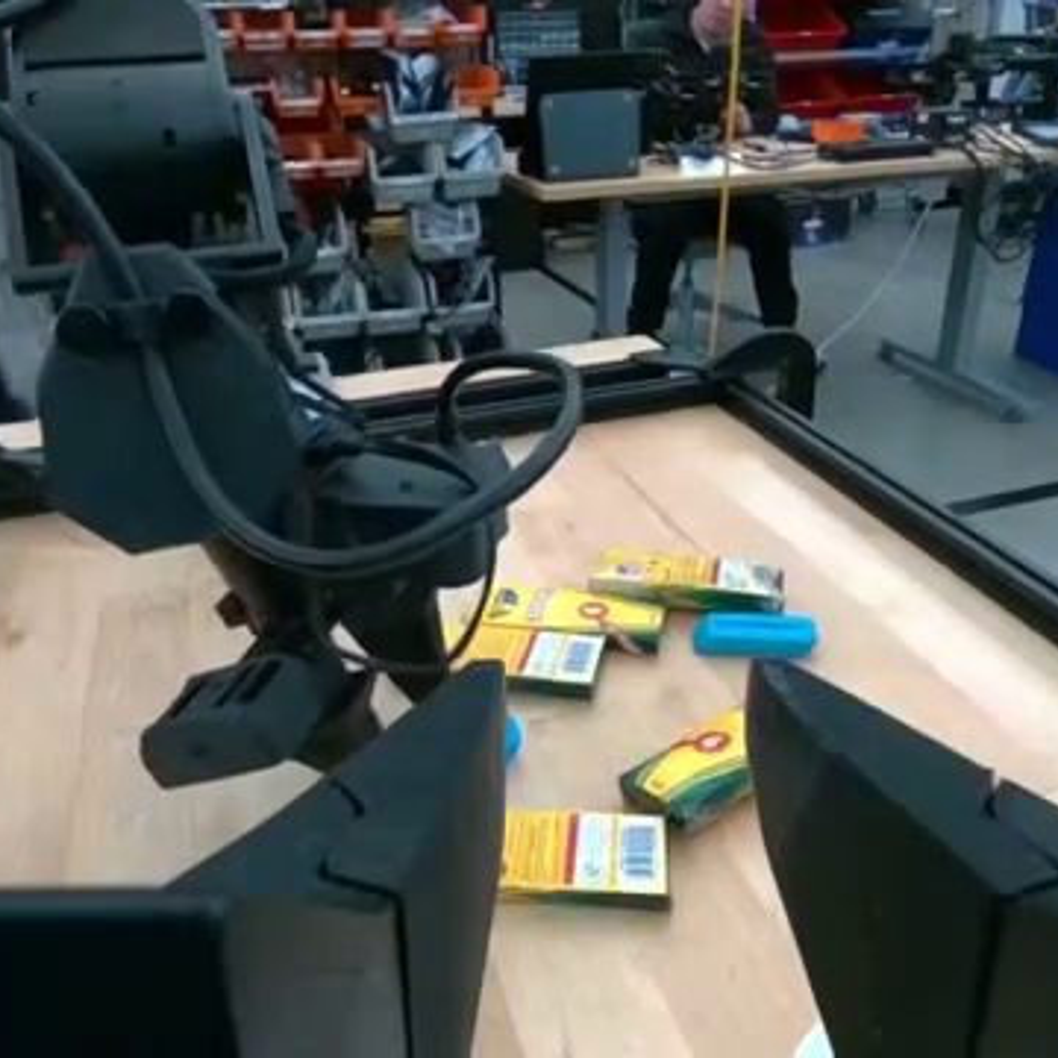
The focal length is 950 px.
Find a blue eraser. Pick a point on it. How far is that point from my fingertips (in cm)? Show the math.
Where the fingertips would meet: pixel (625, 697), depth ≈ 10.9 cm
Blue eraser: pixel (736, 633), depth ≈ 45.1 cm
Ahead = object depth - fingertip depth = 45.1 - 10.9 = 34.2 cm
Right of the fingertips ≈ 8.6 cm
Down from the fingertips ≈ 2.8 cm
Total distance = √(ahead² + right² + down²) = √(34.2² + 8.6² + 2.8²) = 35.4 cm
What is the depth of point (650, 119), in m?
2.351
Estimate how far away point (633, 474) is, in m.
0.631
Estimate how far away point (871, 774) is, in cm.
7.5
